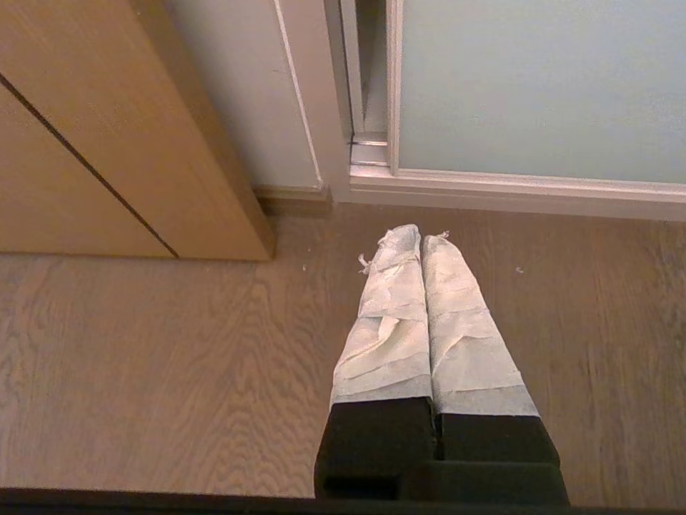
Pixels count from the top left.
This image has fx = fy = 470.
Pixel [151, 430] or pixel [120, 24]: which one is nearer the camera? Return JSON.
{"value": "pixel [120, 24]"}
the depth at the wooden floor seen at [128, 357]? Measure in centimeters. Return JSON.
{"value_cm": 74.7}
Find the distance between pixel [487, 27] and the camera. Measure in centimeters. Return JSON.
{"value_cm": 49.6}
Now determine: pixel [607, 62] or pixel [9, 392], which is farther from the camera? Return JSON.
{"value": "pixel [9, 392]"}
